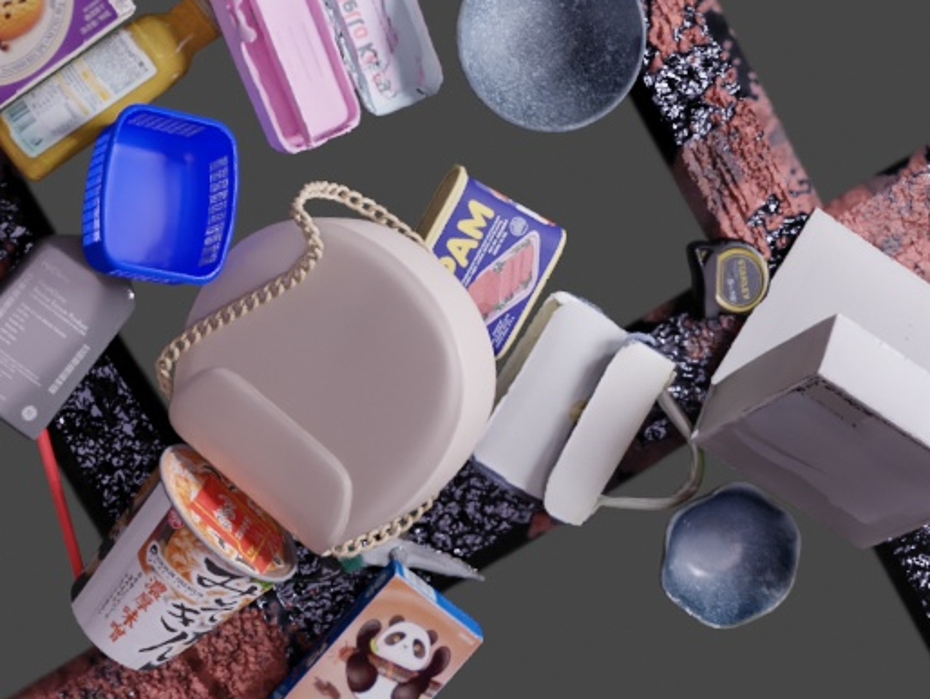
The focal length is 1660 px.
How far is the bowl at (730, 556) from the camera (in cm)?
126.0
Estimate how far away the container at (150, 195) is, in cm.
112.9
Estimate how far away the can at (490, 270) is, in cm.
120.6
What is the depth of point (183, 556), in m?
1.10
